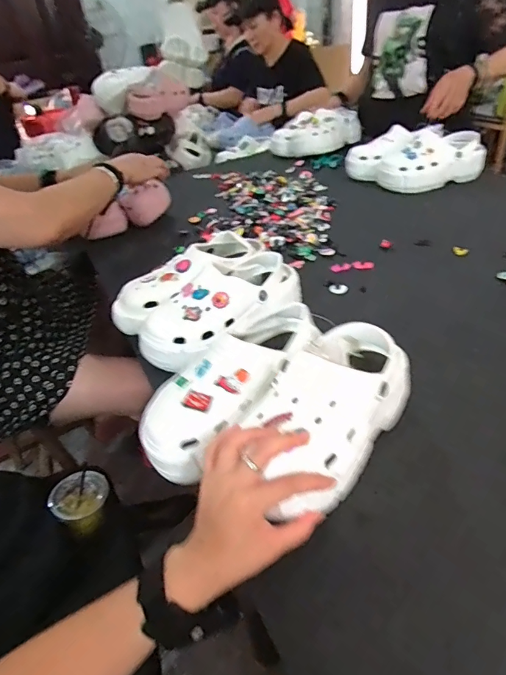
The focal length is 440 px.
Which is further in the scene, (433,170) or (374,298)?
(433,170)

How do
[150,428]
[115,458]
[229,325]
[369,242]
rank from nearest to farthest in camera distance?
1. [150,428]
2. [229,325]
3. [369,242]
4. [115,458]

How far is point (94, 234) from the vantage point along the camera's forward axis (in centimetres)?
98.2

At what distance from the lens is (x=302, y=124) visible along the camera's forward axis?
1.352 metres

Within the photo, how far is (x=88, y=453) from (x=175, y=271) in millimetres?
1055

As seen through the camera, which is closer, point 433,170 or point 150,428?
point 150,428

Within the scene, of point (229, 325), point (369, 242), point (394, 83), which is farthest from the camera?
point (394, 83)

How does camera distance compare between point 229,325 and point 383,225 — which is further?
point 383,225

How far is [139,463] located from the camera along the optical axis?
1492mm

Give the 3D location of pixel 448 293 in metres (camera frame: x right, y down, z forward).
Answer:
(0.322, -0.072, 0.722)

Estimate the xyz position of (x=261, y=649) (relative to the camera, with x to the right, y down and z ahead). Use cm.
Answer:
(1.9, 71.5, 100.6)

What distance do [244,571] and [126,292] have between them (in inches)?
17.50

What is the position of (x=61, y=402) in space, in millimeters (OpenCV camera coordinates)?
(-405, 137, 924)

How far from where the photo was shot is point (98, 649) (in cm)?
36.8

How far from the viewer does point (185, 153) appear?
4.952ft

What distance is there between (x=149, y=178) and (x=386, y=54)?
0.784 metres

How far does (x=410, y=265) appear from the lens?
794 millimetres

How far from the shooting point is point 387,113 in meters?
1.349

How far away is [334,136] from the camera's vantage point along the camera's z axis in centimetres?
132.3

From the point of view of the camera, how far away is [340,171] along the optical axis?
119.9 centimetres

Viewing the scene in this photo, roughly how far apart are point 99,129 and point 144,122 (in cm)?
14.6

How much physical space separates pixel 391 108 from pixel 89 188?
97.6 cm

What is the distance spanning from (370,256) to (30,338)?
2.445 feet
